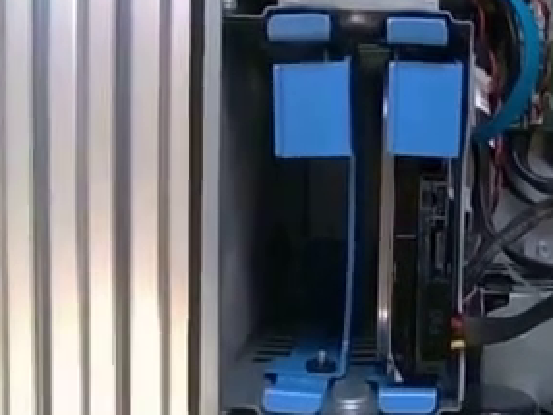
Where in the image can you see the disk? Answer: x=428, y=267
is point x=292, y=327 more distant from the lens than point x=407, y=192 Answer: Yes
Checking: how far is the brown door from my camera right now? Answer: I don't see a brown door.
